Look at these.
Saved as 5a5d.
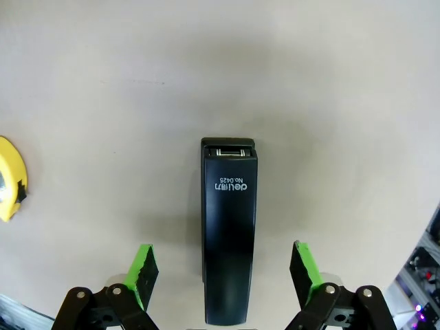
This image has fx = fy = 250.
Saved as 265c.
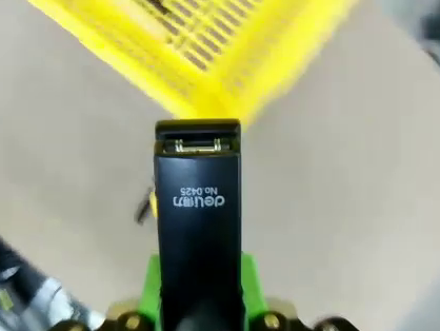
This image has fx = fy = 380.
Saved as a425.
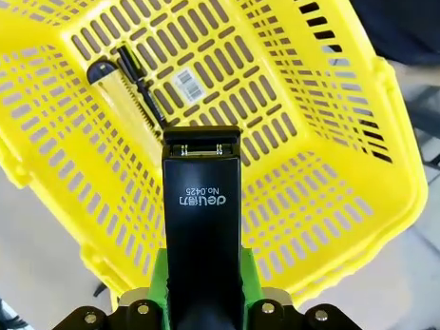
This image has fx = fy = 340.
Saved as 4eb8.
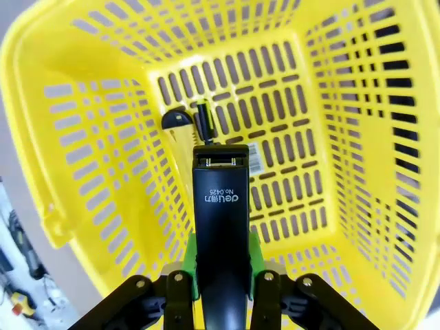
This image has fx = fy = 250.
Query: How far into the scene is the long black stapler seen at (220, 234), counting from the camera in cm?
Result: About 11.3 centimetres
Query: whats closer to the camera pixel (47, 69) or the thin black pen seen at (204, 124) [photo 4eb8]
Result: Pixel (47, 69)
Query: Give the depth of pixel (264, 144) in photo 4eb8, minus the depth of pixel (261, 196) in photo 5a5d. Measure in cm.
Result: 12.3 centimetres
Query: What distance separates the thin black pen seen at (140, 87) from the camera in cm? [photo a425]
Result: About 36.7 centimetres
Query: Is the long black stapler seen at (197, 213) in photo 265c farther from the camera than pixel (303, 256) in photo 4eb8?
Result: No
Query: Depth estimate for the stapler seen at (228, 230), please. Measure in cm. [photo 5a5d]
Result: About 12.9 centimetres
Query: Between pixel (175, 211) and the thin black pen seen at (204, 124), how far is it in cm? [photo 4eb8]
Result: About 10.5 centimetres
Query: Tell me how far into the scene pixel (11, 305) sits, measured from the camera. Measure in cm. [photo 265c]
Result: About 61.8 centimetres
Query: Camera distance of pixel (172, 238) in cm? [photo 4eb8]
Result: About 25.8 centimetres
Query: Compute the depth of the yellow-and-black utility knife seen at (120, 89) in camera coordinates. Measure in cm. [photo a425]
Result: About 35.7 centimetres
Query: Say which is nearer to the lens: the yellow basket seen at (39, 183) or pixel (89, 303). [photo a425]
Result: The yellow basket seen at (39, 183)
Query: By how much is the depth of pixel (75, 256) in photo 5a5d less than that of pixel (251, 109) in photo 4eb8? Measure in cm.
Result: 9.4 centimetres
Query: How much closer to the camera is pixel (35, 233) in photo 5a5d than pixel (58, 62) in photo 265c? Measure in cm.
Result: 27.7 centimetres
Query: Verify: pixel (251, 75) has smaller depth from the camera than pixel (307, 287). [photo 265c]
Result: Yes
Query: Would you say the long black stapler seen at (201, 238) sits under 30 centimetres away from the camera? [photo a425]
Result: Yes
